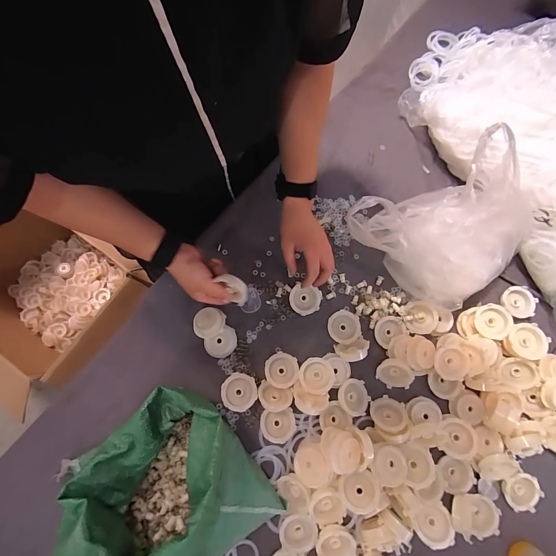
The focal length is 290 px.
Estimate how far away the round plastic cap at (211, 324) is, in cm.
48.7
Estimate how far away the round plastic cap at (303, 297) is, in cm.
49.7
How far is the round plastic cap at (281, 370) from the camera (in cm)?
47.6
